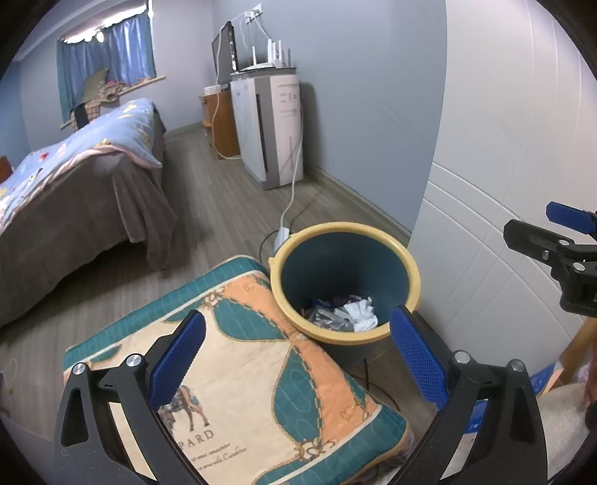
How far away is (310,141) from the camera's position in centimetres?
107.8

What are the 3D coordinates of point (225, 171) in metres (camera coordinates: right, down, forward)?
(-0.468, -0.474, 1.346)

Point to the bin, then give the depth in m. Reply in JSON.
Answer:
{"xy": [345, 278], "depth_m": 0.549}

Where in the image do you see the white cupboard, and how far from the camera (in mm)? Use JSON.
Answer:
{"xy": [485, 231], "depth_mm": 323}

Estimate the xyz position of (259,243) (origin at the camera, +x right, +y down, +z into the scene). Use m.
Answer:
(-0.146, -0.010, 0.835)

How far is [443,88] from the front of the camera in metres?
0.394

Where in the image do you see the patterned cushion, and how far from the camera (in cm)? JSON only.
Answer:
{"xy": [239, 377], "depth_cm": 28.3}

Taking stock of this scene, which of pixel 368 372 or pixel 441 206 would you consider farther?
pixel 368 372

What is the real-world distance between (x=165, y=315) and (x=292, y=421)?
10.93 inches

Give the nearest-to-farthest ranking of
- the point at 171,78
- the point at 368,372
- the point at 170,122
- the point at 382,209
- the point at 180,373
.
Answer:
the point at 180,373
the point at 368,372
the point at 382,209
the point at 171,78
the point at 170,122

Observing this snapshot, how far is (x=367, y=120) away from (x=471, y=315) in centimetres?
68.4

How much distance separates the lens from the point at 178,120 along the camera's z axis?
2.445 m

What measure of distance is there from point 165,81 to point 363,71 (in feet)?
9.271

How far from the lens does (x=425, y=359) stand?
7.0 cm

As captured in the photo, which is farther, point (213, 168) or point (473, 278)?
point (213, 168)

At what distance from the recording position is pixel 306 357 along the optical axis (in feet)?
0.979

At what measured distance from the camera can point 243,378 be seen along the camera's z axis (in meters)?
0.282

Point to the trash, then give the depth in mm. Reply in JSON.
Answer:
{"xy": [343, 313], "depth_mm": 486}

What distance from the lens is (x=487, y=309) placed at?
0.351m

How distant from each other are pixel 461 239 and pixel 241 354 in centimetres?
45.6

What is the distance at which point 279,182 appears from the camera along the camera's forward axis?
1.133 meters
